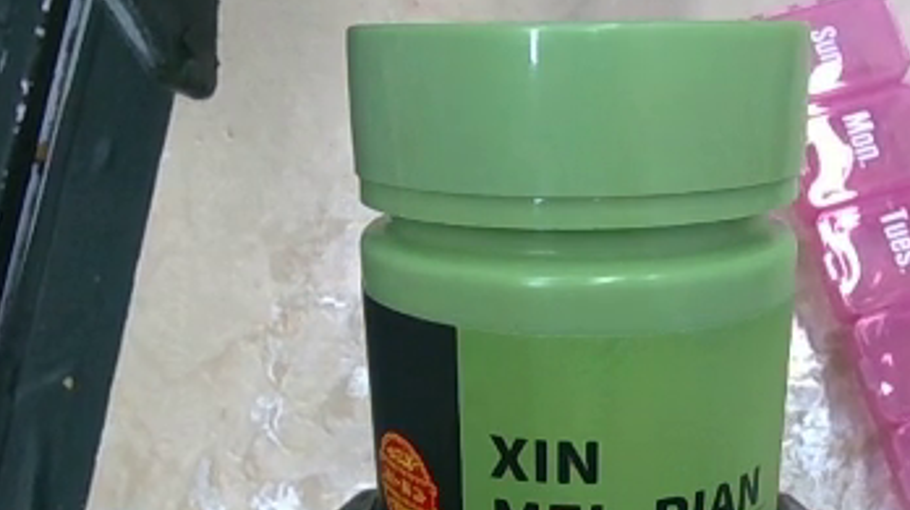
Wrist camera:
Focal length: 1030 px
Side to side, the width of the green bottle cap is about 1.7 cm.
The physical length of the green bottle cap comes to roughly 4.4 cm.
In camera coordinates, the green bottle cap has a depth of 9.1 cm.
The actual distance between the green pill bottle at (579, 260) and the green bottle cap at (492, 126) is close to 1.4 cm.
